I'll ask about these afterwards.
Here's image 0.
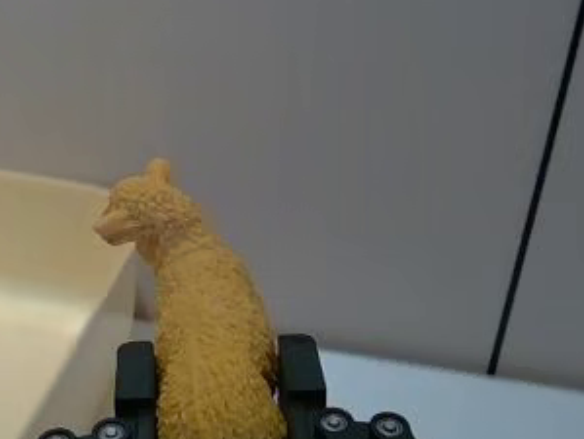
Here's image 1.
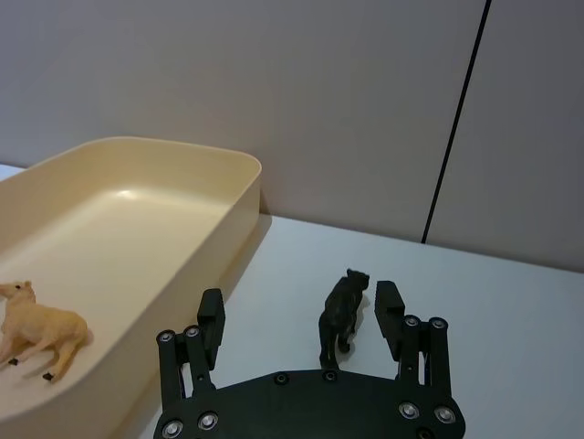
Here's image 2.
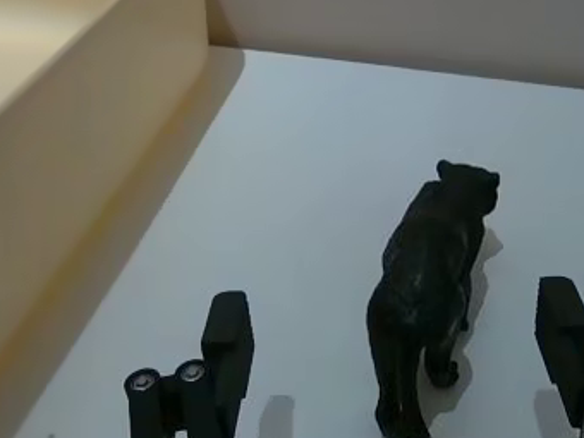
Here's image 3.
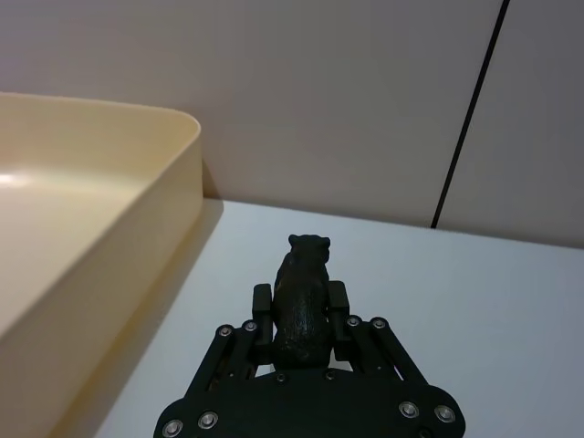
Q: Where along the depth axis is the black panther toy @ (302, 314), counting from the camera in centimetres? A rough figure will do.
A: 15 cm.
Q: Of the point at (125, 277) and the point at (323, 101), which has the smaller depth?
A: The point at (125, 277).
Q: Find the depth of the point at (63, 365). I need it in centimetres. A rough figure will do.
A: 16 cm.
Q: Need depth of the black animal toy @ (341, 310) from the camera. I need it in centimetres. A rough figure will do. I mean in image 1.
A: 27 cm.
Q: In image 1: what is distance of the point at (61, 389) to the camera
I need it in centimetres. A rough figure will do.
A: 18 cm.
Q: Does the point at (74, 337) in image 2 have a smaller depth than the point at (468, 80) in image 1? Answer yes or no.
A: Yes.
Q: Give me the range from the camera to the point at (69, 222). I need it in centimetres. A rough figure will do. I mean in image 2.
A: 24 cm.
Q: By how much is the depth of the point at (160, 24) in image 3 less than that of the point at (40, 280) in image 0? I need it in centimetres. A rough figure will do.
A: 17 cm.
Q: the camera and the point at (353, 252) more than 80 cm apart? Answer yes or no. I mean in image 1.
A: No.
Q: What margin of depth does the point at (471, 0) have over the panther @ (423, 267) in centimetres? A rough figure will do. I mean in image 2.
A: 14 cm.
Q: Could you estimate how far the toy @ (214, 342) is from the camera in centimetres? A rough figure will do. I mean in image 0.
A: 16 cm.
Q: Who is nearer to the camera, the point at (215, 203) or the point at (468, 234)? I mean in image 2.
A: The point at (468, 234).
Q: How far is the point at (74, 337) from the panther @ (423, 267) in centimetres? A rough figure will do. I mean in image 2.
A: 12 cm.
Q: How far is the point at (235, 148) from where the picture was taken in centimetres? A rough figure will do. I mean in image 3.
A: 31 cm.
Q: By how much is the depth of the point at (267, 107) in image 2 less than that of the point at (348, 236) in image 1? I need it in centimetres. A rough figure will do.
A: 12 cm.
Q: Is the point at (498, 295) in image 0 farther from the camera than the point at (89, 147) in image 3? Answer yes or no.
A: Yes.
